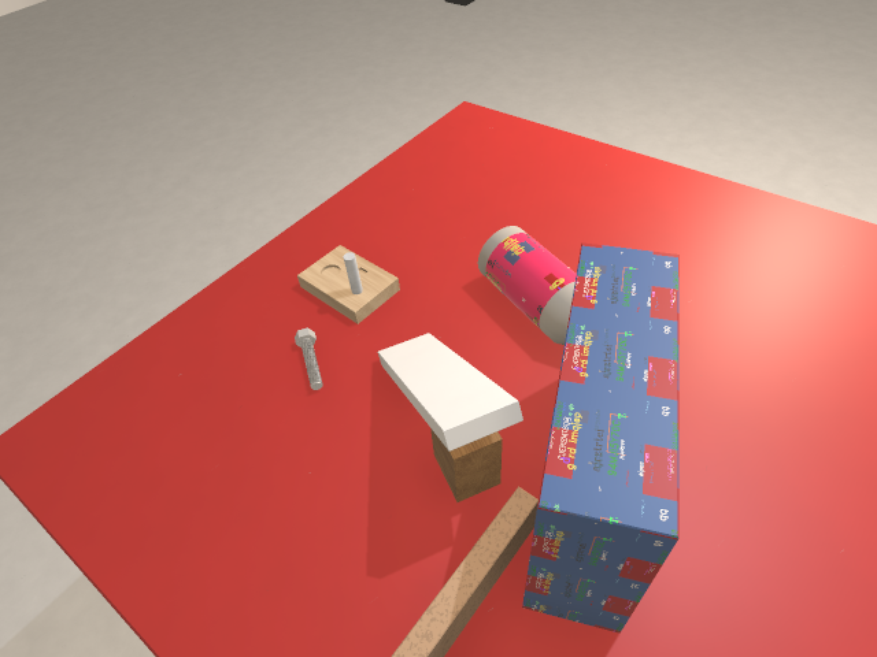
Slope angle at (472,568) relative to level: 0°
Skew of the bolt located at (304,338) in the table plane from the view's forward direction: 15°
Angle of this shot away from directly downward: 42°
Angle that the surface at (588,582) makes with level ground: 90°
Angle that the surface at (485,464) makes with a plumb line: 0°
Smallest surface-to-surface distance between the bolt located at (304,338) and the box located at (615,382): 22.3 cm
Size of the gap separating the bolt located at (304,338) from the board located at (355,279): 4.1 cm
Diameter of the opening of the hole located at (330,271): 2.3 cm
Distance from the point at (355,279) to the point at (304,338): 8.2 cm
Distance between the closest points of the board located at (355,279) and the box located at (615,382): 21.2 cm
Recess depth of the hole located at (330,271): 0.4 cm
